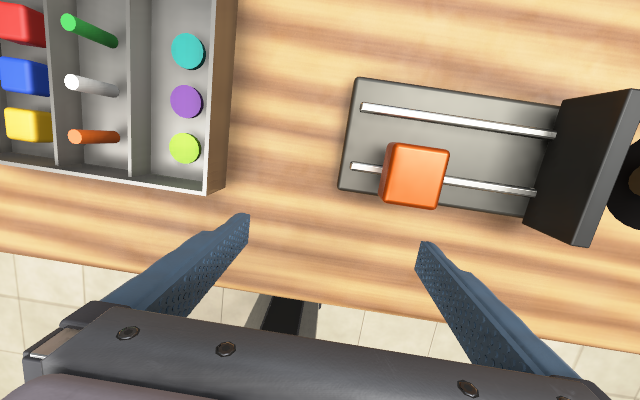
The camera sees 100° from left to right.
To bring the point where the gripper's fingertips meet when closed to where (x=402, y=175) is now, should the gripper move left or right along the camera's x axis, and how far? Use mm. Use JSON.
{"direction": "right", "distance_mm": 62}

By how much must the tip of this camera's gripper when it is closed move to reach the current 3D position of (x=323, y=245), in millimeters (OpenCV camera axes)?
(-6, 24, 126)

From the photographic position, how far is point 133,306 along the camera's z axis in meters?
0.09

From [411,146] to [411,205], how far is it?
0.05 metres

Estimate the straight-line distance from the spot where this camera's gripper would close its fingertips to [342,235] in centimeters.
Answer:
12.3

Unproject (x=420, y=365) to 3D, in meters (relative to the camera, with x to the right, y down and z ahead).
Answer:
(0.026, 0.042, 0.069)

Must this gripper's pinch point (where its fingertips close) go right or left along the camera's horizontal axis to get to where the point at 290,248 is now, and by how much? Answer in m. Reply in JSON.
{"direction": "left", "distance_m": 0.046}

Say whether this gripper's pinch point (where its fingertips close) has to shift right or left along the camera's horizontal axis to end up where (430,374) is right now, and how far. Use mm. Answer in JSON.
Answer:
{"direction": "right", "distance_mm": 17}

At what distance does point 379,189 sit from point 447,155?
66mm

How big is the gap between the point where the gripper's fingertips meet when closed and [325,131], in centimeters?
14.5

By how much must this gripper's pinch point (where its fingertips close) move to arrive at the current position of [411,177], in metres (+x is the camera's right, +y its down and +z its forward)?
(0.070, -0.051, 0.028)

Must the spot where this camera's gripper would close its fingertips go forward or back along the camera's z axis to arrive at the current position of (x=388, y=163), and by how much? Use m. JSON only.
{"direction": "forward", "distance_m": 0.034}

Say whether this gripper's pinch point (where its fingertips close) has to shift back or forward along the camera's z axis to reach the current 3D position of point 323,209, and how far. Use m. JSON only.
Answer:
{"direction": "forward", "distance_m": 0.116}

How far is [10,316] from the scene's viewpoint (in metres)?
1.37

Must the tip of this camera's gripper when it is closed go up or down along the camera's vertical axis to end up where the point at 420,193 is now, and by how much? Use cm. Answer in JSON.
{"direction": "up", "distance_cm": 3.8}

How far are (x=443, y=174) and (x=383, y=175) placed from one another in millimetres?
51

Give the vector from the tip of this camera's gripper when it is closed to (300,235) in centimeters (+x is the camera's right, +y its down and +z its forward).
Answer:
(-3.4, 1.2, 12.4)

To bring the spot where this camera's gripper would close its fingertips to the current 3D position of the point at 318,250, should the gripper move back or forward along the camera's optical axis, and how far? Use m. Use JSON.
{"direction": "forward", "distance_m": 0.127}

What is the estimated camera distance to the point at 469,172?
0.938ft

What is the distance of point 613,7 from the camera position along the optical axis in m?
0.26
